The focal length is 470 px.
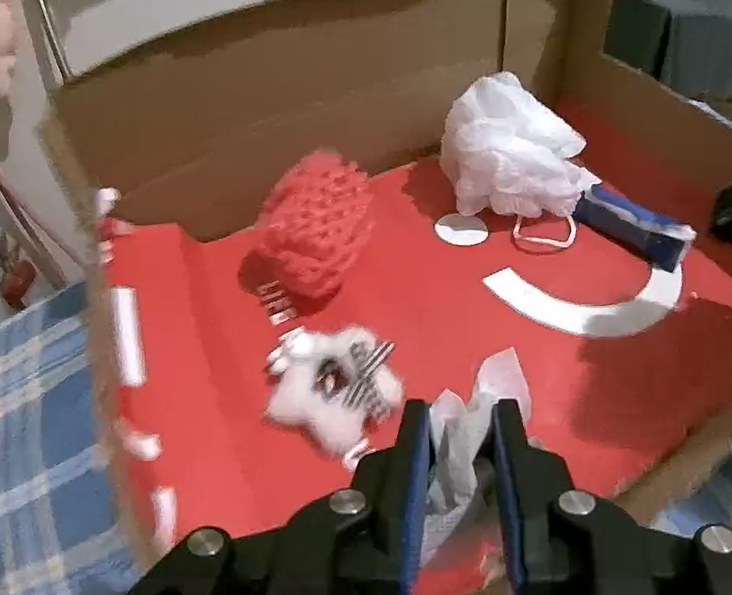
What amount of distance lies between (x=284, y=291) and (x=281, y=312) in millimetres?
15

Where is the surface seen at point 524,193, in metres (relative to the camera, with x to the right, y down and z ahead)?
(0.091, -0.061, 0.259)

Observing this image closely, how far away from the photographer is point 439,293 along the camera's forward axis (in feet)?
0.820

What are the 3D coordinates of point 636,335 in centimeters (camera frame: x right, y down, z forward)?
(14.1, 2.0, 21.7)

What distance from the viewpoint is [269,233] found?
0.239 meters

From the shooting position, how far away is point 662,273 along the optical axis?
9.51 inches

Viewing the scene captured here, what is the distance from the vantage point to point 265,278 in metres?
0.275

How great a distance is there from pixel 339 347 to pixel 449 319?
0.059m

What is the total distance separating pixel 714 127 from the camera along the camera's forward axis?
0.728 ft

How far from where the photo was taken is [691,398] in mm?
185

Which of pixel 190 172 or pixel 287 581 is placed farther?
pixel 190 172

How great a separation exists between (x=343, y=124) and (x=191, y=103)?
0.326 feet

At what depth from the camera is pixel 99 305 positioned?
188 mm

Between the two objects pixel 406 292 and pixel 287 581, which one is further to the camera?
pixel 406 292

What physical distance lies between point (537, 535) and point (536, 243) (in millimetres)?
224

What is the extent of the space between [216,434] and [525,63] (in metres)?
0.315

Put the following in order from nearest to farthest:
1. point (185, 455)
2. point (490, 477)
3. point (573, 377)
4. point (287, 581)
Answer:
1. point (287, 581)
2. point (490, 477)
3. point (185, 455)
4. point (573, 377)

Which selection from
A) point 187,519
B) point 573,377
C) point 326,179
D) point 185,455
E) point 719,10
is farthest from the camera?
point 719,10

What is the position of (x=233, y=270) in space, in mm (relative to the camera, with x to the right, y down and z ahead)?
(-82, -16, 281)

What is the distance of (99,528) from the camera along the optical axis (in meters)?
0.185

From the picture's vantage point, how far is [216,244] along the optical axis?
0.298 m

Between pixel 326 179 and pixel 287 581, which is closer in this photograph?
pixel 287 581

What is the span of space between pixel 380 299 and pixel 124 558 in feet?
0.623
